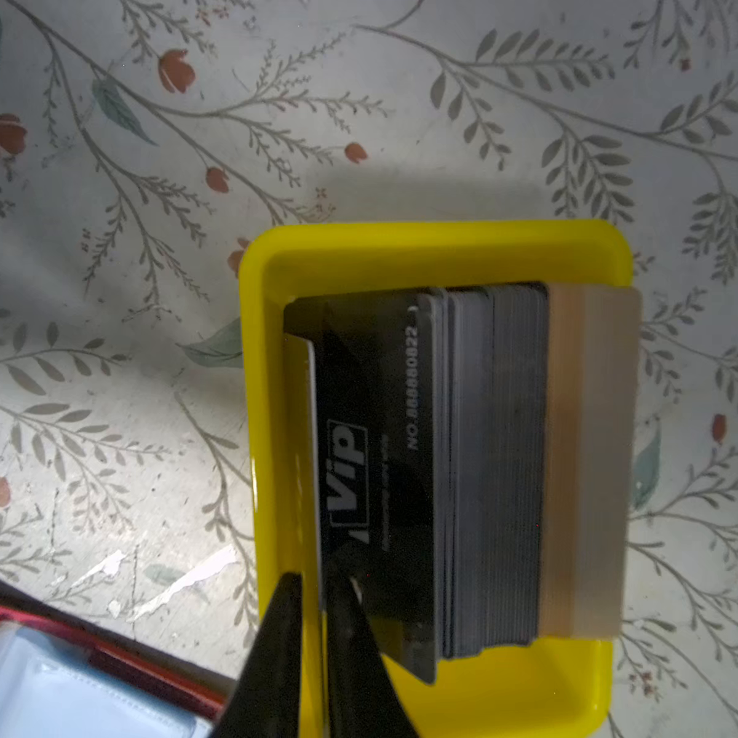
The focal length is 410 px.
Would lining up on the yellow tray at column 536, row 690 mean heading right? Yes.
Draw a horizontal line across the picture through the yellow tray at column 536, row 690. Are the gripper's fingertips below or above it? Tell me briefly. In the picture, the gripper's fingertips are above the yellow tray at column 536, row 690.
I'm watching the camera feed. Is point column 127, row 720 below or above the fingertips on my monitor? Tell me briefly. In the shot, point column 127, row 720 is below the fingertips.
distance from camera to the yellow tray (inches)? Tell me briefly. Roughly 5in.
